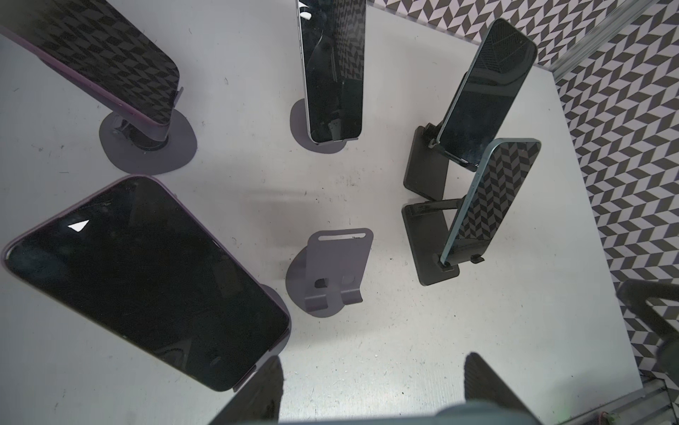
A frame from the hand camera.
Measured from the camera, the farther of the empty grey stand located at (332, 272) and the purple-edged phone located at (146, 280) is the empty grey stand.
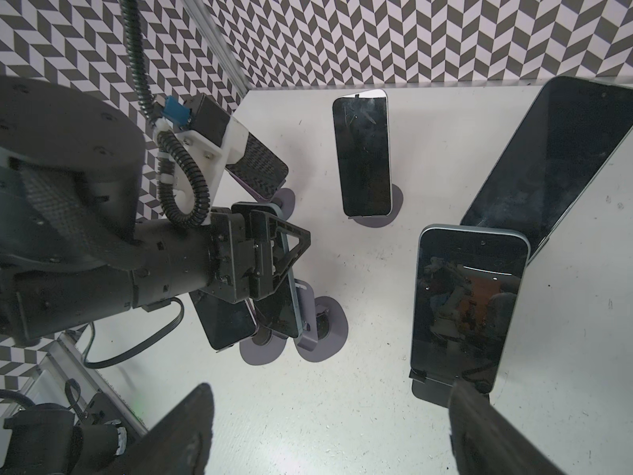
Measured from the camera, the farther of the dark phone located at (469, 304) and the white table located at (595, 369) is the white table.
